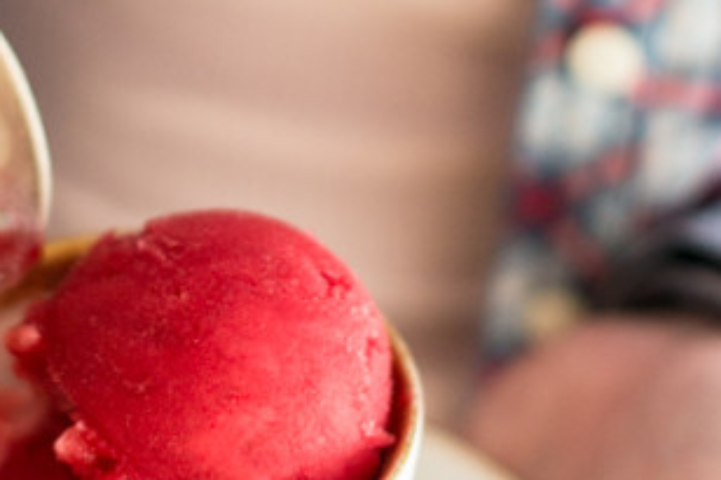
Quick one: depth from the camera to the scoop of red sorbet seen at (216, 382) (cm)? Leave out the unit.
35.2
